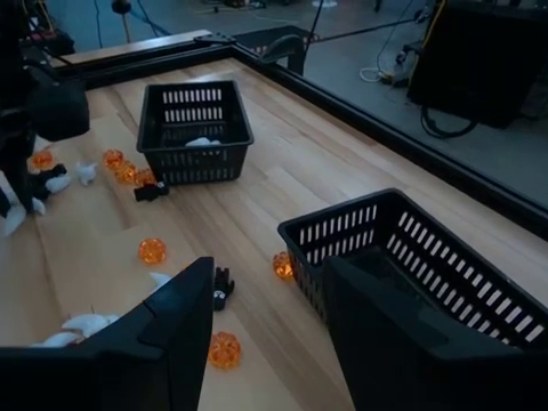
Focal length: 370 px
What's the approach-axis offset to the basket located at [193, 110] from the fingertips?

36.8 centimeters in the pointing direction.

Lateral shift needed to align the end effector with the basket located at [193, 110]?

Around 6.2 centimeters left.

